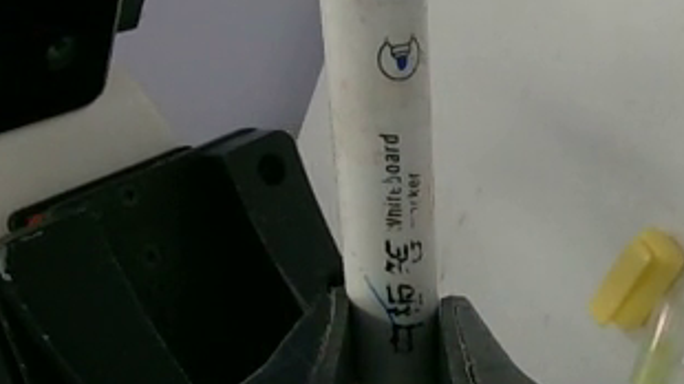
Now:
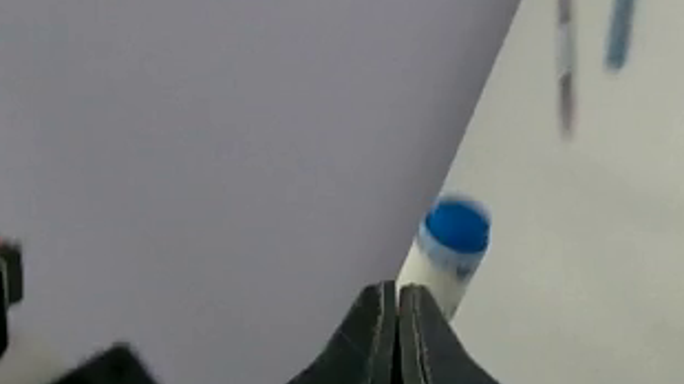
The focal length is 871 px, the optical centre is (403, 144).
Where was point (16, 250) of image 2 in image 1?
moved
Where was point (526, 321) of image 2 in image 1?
[455, 90]
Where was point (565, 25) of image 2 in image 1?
out of view
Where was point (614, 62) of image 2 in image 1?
out of view
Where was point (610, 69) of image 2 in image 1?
out of view
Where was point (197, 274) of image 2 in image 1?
hidden
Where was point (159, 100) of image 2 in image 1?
out of view
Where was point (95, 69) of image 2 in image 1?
out of view
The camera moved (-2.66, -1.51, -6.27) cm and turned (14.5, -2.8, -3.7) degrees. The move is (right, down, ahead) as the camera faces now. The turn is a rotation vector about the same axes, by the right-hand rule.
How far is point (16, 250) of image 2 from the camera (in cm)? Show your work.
Match in image 1: it moved, so can't triangulate
Estimated depth ≈ 29.7 cm
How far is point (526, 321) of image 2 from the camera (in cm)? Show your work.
Match in image 1: (455, 90)
Lens distortion: small
Corrected for the turn = (455, 90) rotated by (-14.5, 2.8, 3.7) degrees = (496, 318)
Shift in x = 496 − 526 = -30 px
Pixels from centre = 496 − 403 = 93 px
Depth = (focal length × move right − pixels from centre × move ahead) / shift = (871 × (-2.66) − 93 × (-6.27)) / (-30) = (-2316.86 − (-583.11)) / (-30) = -1733.75 / (-30) = 57.8 cm
